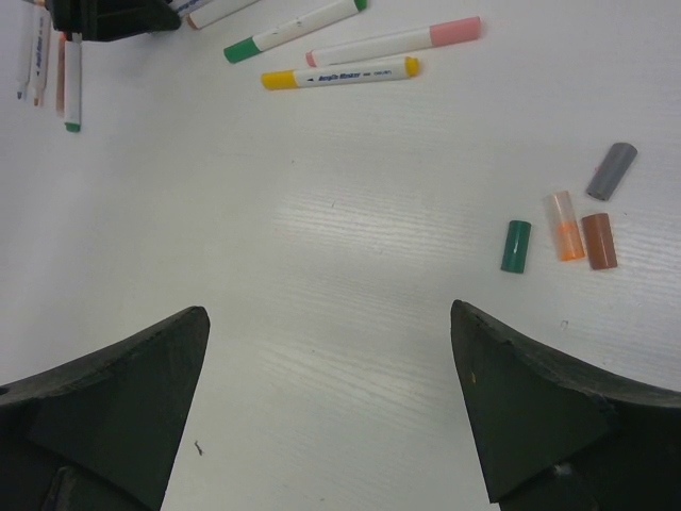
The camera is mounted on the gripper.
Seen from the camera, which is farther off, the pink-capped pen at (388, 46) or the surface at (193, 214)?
the surface at (193, 214)
